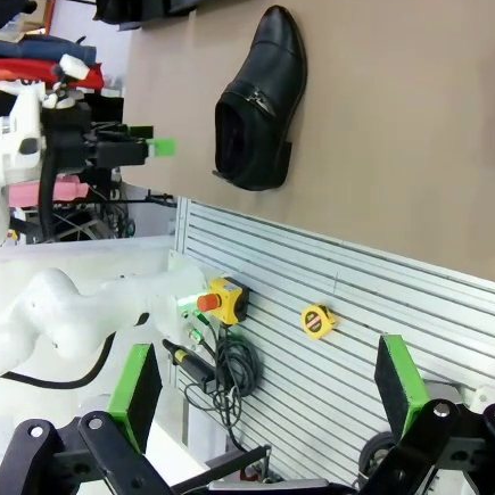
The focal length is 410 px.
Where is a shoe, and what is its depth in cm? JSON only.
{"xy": [256, 107], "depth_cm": 52.8}
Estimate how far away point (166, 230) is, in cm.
265.2
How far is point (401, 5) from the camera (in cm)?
43.6
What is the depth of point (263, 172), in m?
0.56
